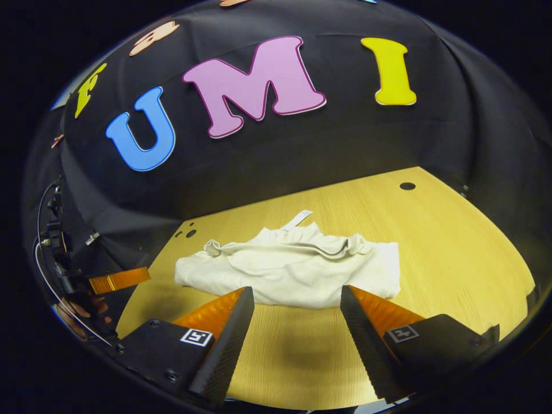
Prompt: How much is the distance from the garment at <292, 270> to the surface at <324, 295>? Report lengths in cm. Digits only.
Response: 11.5

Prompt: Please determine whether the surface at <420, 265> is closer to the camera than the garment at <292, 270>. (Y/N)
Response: Y

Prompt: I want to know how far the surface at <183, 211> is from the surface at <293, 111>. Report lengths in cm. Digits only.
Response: 62.7

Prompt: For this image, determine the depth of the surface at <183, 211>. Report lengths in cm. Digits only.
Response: 74.2

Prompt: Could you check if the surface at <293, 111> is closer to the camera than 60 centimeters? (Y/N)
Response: Y

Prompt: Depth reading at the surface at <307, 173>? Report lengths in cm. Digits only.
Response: 60.3

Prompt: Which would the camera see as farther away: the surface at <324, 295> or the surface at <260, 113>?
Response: surface at <260, 113>

